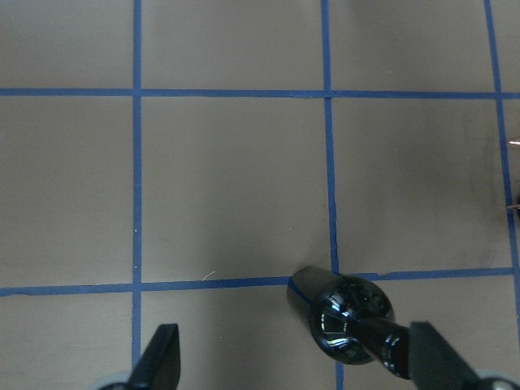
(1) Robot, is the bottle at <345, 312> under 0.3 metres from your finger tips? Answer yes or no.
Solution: Yes
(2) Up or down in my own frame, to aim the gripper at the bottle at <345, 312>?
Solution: Down
